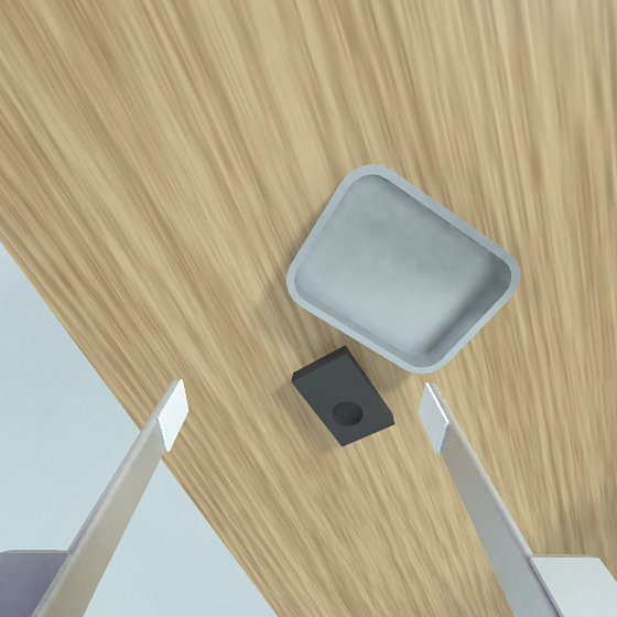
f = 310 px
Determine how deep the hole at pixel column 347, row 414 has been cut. about 0.7 cm
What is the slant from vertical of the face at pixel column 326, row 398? about 90°
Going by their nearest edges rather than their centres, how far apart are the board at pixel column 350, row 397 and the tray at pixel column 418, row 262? about 1.4 cm
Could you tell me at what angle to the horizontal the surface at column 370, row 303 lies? about 0°
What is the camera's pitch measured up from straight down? about 22°
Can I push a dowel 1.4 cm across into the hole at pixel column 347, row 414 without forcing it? yes
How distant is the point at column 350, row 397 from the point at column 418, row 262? about 10.2 cm
